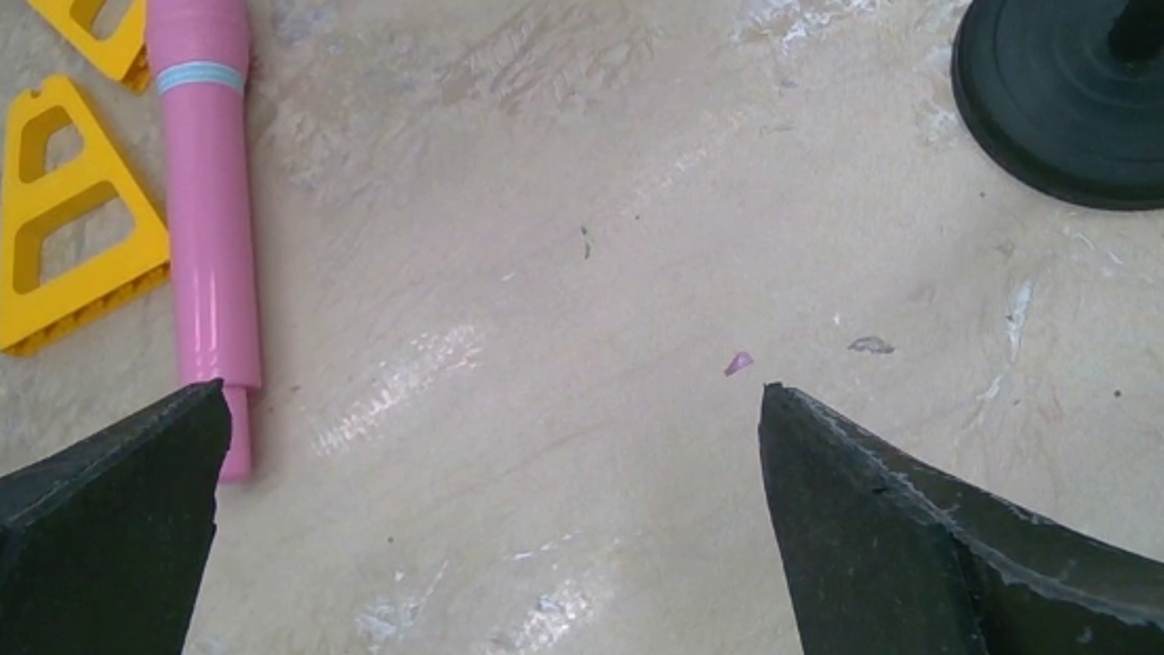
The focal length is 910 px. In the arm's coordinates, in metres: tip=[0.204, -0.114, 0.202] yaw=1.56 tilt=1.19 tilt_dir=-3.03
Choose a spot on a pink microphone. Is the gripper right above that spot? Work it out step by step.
Pink microphone: at (205, 190)
Where the gripper would land: (663, 488)
Offset right in the image ≈ -0.180 m
Offset up in the image ≈ 0.119 m
Image right, in the arm's axes = (cos(yaw), sin(yaw)) = (cos(1.56), sin(1.56)) = (0.011, 1.000)
Image up, in the arm's axes = (-sin(yaw), cos(yaw)) = (-1.000, 0.011)
Move = offset right × image right + offset up × image up = -0.180 × (0.011, 1.000) + 0.119 × (-1.000, 0.011) = (-0.121, -0.179) m
Target = tip + move = (0.204, -0.114) + (-0.121, -0.179) = (0.083, -0.293) m
Distance to move = √((-0.121)² + (-0.179)²) = 0.216 m
Lined up (within 0.02 m)? 0.216 ≥ 0.02, so no
